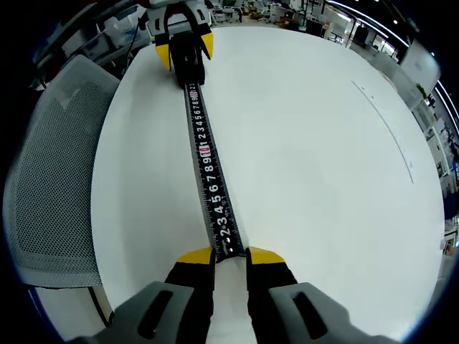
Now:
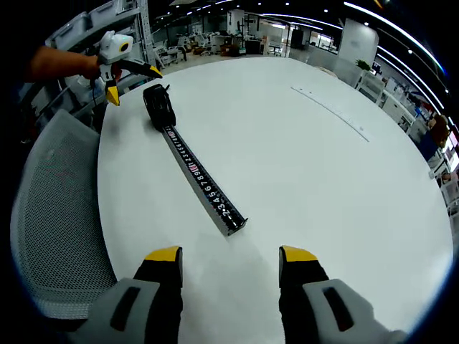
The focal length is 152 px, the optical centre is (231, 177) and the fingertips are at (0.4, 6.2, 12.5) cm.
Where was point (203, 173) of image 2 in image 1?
[214, 163]
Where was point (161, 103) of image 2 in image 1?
[186, 54]
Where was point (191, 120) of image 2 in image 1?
[224, 80]
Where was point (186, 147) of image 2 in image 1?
[205, 118]
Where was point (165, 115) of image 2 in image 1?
[191, 69]
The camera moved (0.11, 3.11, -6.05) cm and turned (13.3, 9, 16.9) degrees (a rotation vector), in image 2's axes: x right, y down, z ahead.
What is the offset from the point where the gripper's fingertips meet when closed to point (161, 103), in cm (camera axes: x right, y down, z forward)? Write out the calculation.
Match in image 1: (186, 54)
Lens distortion: too large to triangulate
Estimated depth ≈ 23.8 cm
Right of the camera ≈ -13.3 cm
Down from the camera ≈ -13.8 cm
Offset = (right, down, depth) − fingertips = (-13.3, -13.8, 23.8) − (0.4, 6.2, 12.5) = (-13.7, -20.0, 11.3) cm
If I closed now, would that point be between the fingertips? no
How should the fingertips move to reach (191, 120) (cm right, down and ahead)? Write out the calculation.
Match in image 1: (224, 80)
Lens distortion: too large to triangulate
Estimated depth ≈ 29.4 cm
Right of the camera ≈ -8.5 cm
Down from the camera ≈ -11.9 cm
Offset = (right, down, depth) − fingertips = (-8.5, -11.9, 29.4) − (0.4, 6.2, 12.5) = (-8.9, -18.1, 16.9) cm
If I closed now, would that point be between the fingertips? no
